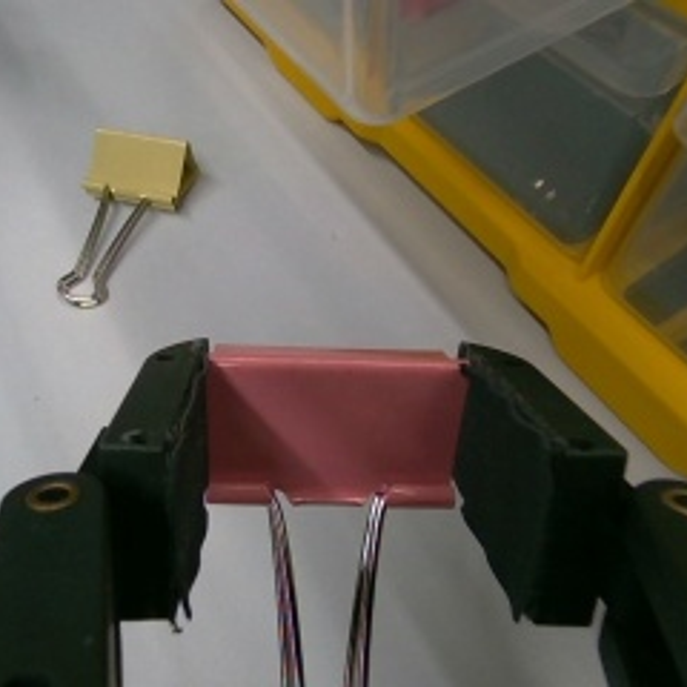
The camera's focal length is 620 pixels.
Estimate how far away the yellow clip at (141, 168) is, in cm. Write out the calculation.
Physical size ~ 2.7 cm
Edge pixels: (136, 202), (148, 134)
Size in the image = sqrt((148 - 136)**2 + (202 - 134)**2) = 69 px
Distance from the camera = focal length * physical size / size in the image = 620 * 2.7 / 69 = 24.3 cm
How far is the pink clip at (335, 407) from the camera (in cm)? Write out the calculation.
Physical size ~ 2.2 cm
Edge pixels: (334, 501), (336, 349)
Size in the image = sqrt((336 - 334)**2 + (501 - 349)**2) = 152 px
Distance from the camera = focal length * physical size / size in the image = 620 * 2.2 / 152 = 9.0 cm
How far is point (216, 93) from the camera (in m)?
0.293
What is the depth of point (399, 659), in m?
0.168
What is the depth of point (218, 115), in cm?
28.5
